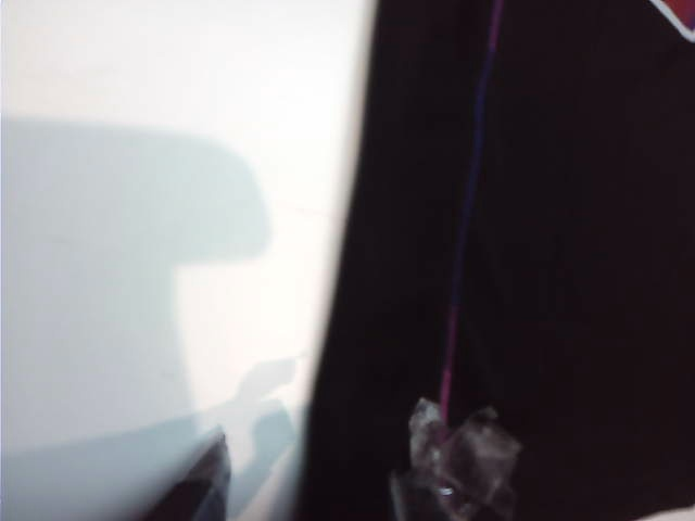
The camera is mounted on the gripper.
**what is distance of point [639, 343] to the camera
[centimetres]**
22.5

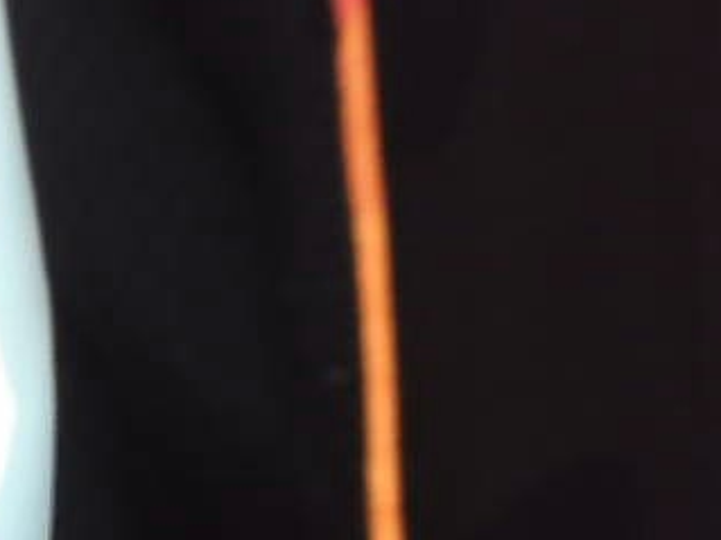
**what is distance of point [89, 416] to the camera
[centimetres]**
11.7

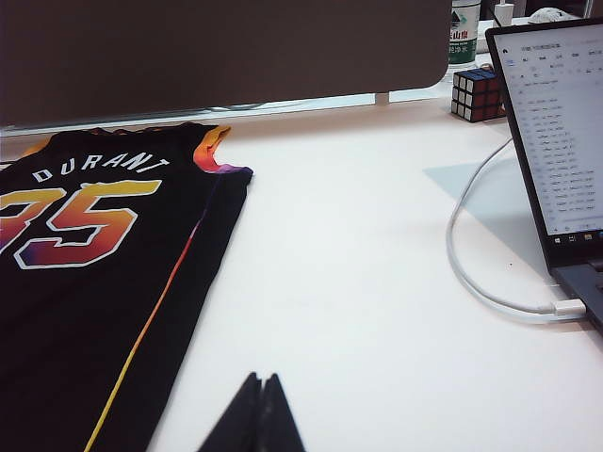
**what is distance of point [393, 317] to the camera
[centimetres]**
30.3

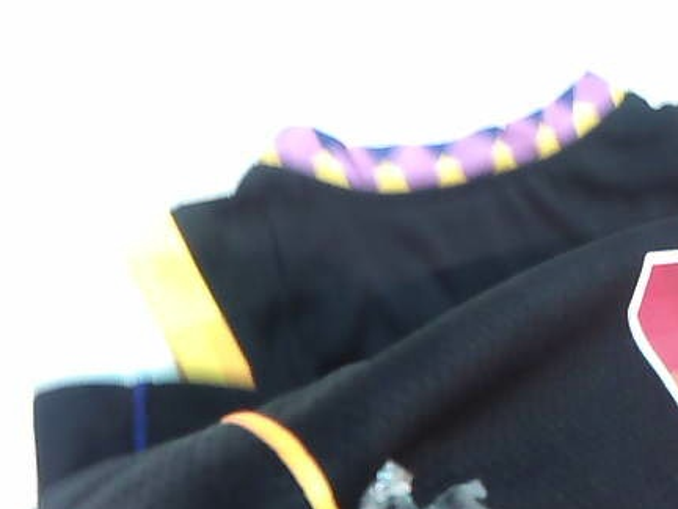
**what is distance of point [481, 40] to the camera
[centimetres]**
34.1

